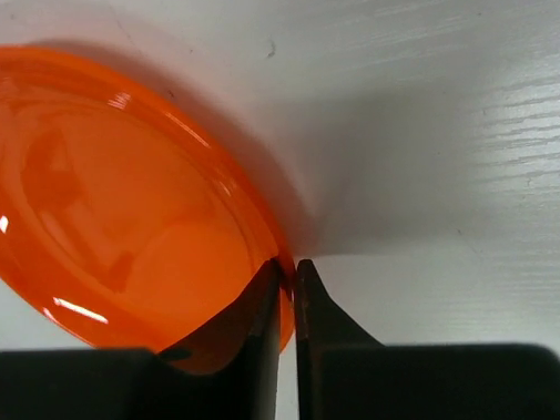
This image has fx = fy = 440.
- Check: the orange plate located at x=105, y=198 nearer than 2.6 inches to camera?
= No
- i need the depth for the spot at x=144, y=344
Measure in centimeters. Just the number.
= 20.5
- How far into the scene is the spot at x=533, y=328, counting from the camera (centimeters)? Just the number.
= 13.9
